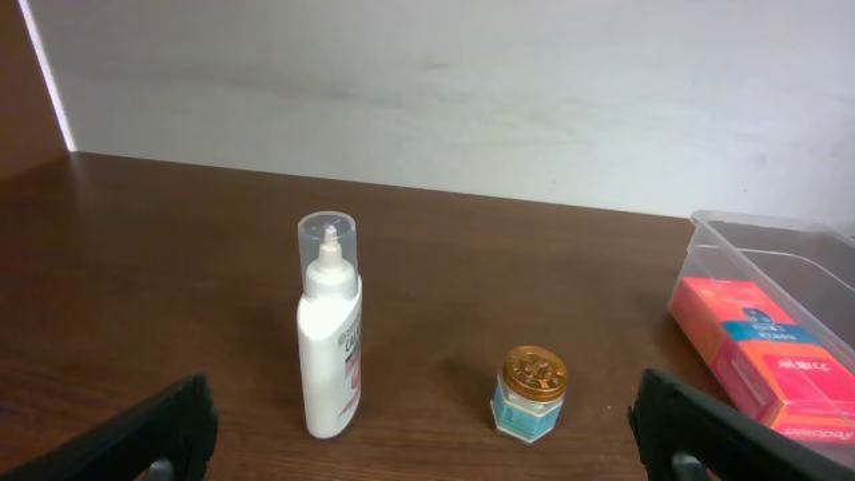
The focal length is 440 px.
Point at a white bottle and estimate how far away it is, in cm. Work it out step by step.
Pixel: (330, 301)
Edge pixels: (298, 324), (359, 325)
Size in pixels = √((359 − 298)² + (325 − 324)²) = 61 px
Real size ≈ 3.4 cm
Depth = focal length × real size / size in pixels = 440 × 3.4 / 61 = 24.5 cm
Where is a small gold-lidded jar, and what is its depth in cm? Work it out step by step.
Pixel: (527, 401)
Edge pixels: (512, 435), (546, 350)
Size in pixels = √((546 − 512)² + (435 − 350)²) = 92 px
Real size ≈ 5.9 cm
Depth = focal length × real size / size in pixels = 440 × 5.9 / 92 = 28.2 cm
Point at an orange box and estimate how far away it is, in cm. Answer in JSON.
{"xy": [788, 385], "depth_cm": 28.4}
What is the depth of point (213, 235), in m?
0.468
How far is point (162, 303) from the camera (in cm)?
36.6
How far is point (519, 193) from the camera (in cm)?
63.2
